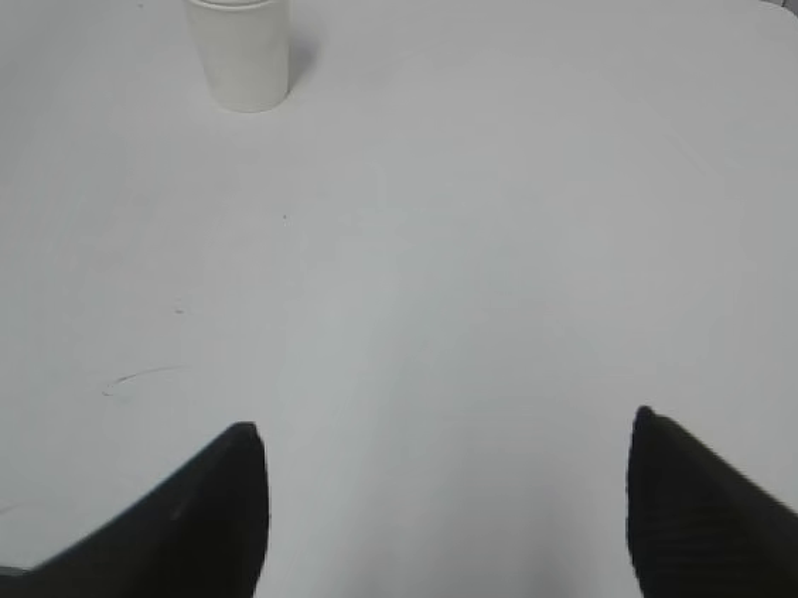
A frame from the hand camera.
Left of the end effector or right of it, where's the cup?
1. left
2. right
1. left
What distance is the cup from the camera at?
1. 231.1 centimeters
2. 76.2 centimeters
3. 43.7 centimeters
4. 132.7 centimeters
3. 43.7 centimeters
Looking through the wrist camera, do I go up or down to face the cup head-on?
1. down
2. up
2. up
